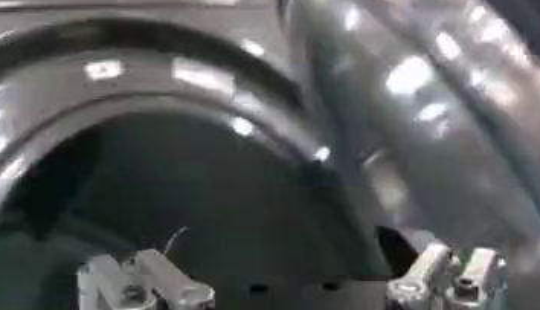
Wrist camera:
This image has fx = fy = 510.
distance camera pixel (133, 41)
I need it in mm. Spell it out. four hundred ninety-six millimetres
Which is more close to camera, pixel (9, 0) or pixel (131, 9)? pixel (9, 0)
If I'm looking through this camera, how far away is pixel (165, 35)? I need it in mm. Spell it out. five hundred sixteen millimetres
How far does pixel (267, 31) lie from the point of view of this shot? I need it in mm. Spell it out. six hundred seventy-seven millimetres
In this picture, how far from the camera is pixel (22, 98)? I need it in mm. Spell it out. four hundred four millimetres
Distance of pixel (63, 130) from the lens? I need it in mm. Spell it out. four hundred eleven millimetres
